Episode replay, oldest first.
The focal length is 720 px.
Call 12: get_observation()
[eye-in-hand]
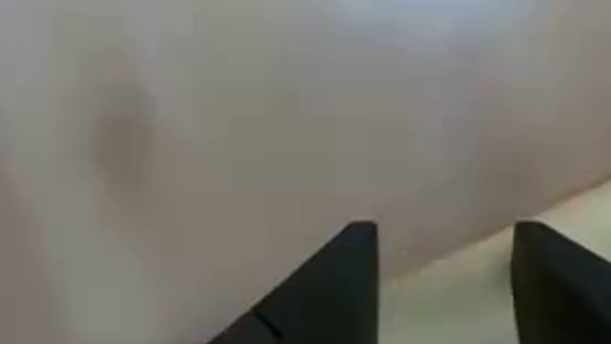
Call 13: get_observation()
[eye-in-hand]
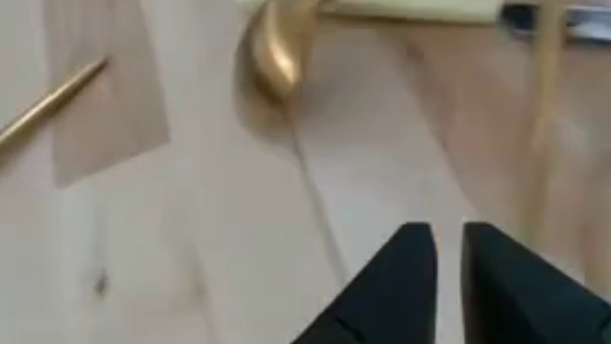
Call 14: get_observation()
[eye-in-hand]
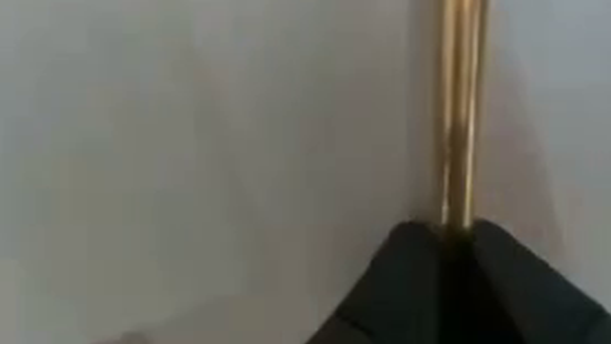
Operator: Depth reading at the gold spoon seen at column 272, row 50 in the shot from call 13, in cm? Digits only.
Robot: 27
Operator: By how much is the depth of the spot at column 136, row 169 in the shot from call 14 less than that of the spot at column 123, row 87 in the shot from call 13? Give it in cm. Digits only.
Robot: 20
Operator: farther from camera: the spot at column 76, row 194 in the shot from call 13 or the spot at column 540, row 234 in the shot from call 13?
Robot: spot at column 76, row 194 in the shot from call 13
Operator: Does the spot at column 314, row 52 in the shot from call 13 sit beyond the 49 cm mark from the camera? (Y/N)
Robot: N
